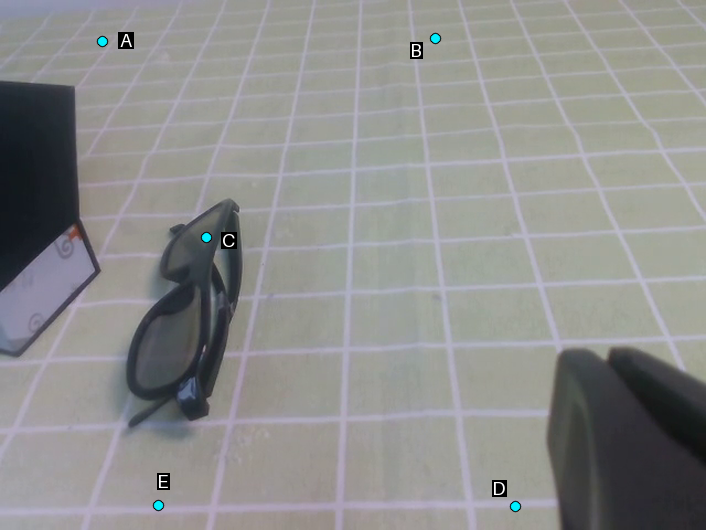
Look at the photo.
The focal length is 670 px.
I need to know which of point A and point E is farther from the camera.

point A

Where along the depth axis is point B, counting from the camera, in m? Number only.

0.63

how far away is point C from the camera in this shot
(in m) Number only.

0.37

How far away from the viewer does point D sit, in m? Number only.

0.26

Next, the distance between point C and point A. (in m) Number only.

0.43

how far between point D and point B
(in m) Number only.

0.48

